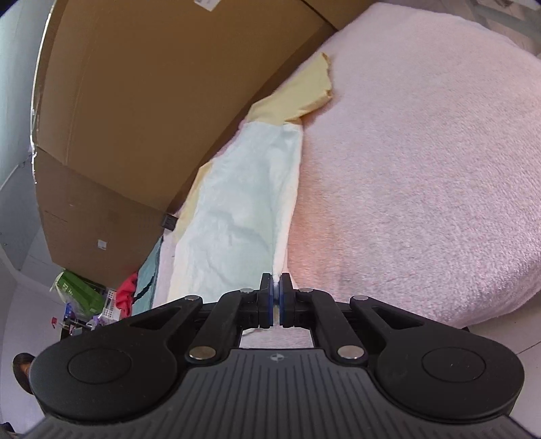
Find a yellow sleeve and give the pixel.

x=300, y=94

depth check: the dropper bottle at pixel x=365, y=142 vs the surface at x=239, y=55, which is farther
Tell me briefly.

I can't spot any dropper bottle.

Which would the camera see as farther away: the surface at x=111, y=174 or the surface at x=265, y=94? Answer in a sentence.

Of the two, the surface at x=111, y=174 and the surface at x=265, y=94, the farther is the surface at x=111, y=174.

